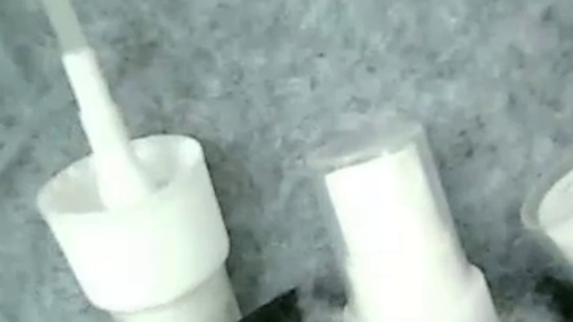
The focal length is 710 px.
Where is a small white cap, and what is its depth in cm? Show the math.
Pixel: (147, 259)
Opposite edges: (83, 287), (220, 214)
Span in the image = √((220 - 83)² + (287 - 214)²) = 155 px
Actual span ≈ 2.1 cm
Depth = focal length · actual span / span in the image = 710 · 2.1 / 155 = 9.6 cm
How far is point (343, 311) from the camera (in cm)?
12.0
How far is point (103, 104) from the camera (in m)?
0.094
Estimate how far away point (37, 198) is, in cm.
11.5
